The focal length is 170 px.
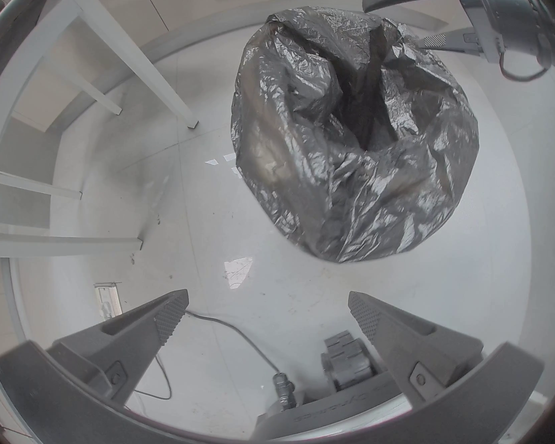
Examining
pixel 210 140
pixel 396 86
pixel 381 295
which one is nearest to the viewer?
pixel 396 86

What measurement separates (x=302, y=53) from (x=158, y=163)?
42.3 centimetres

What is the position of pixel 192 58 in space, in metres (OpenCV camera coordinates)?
(-0.285, -0.565, 0.401)

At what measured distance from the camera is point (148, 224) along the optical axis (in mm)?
369

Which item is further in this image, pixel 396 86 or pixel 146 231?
pixel 146 231

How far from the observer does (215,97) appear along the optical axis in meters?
0.384

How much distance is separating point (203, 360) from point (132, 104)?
816 mm

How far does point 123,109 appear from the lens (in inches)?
15.67

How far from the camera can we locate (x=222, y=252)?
354mm

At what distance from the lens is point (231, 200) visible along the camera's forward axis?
36.1 cm

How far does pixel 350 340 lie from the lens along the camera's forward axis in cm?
25.4

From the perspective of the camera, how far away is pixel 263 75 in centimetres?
11.4

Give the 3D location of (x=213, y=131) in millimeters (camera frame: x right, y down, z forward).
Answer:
(-156, -223, 376)

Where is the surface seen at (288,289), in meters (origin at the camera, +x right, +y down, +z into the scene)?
(0.024, 0.136, 0.340)

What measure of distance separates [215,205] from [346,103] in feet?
1.016

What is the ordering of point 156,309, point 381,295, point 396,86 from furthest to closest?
point 381,295, point 396,86, point 156,309

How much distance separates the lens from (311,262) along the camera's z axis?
341mm

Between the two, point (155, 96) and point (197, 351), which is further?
point (155, 96)

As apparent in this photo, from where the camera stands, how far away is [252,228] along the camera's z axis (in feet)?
1.160

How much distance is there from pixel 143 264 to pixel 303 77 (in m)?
0.498

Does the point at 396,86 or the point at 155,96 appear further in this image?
the point at 155,96

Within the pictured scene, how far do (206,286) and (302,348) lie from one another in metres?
0.249

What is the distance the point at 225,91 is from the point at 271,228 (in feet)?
1.282
